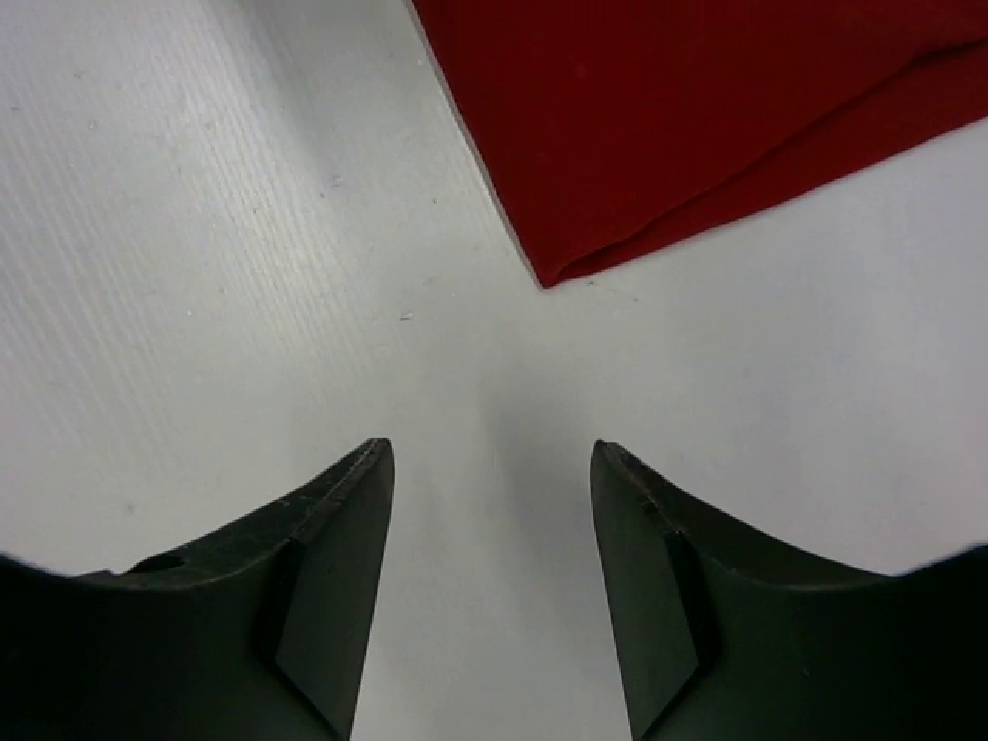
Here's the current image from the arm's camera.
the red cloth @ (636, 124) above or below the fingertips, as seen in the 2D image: Above
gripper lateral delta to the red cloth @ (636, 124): Right by 2 inches
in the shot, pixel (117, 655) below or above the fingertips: Below
